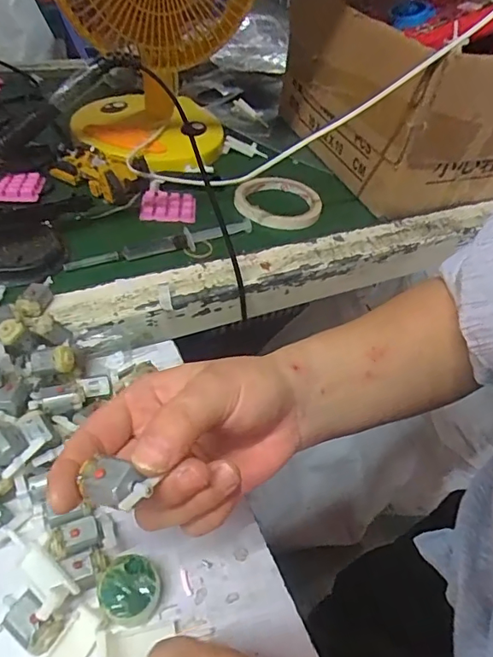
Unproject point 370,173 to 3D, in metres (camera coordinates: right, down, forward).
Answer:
(0.144, -0.180, 0.589)

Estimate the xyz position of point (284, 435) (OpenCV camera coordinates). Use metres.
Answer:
(0.020, 0.058, 0.276)

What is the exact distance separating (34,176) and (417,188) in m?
0.429

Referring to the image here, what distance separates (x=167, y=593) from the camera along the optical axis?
294mm

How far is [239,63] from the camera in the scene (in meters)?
0.764

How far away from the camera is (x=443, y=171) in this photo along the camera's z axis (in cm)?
56.5

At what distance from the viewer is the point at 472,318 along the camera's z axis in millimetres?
326

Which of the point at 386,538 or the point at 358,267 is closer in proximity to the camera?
the point at 358,267

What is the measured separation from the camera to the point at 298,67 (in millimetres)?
666

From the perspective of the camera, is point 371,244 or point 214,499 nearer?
point 214,499

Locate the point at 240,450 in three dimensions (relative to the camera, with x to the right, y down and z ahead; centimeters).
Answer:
(-0.3, 6.5, 26.9)

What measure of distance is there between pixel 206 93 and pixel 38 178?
30.4cm

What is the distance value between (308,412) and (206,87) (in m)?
0.614

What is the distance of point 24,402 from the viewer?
0.349 meters

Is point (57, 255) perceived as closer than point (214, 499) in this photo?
No

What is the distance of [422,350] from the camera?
35.4 centimetres

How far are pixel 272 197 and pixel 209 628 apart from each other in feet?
1.565

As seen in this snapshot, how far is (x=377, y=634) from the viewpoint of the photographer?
1.236 feet

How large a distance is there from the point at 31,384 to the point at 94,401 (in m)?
0.047

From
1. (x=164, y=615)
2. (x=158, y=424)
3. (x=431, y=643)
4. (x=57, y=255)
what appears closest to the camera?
(x=158, y=424)

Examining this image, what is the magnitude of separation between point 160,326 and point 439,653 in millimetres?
317

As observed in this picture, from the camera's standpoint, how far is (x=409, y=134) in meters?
0.514

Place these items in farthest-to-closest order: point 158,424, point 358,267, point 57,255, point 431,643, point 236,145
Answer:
point 236,145 > point 358,267 > point 57,255 > point 431,643 > point 158,424
